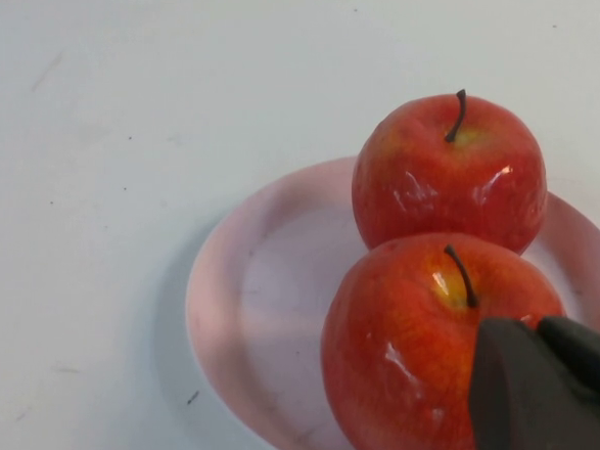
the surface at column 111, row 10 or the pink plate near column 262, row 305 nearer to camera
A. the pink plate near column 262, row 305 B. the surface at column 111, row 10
A

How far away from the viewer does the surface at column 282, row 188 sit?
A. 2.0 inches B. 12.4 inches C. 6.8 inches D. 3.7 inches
B

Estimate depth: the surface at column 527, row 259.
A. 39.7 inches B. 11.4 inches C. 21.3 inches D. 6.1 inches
B

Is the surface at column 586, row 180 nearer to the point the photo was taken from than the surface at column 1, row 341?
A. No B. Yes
A

